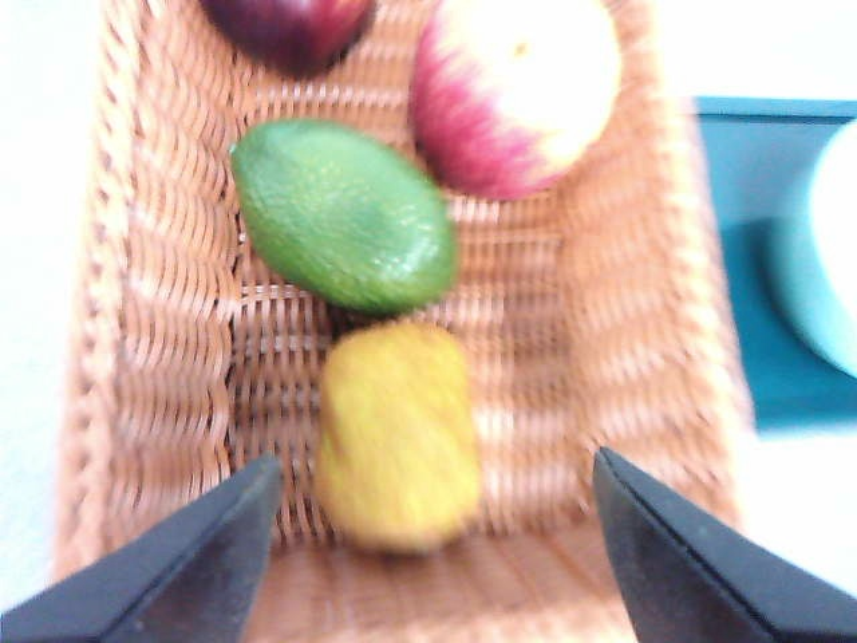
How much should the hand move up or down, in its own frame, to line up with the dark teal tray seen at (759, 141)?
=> up by 4.9 centimetres
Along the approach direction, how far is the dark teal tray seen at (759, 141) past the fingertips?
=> approximately 20.3 centimetres
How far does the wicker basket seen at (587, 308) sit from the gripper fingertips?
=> approximately 12.9 centimetres
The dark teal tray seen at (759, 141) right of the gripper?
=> yes
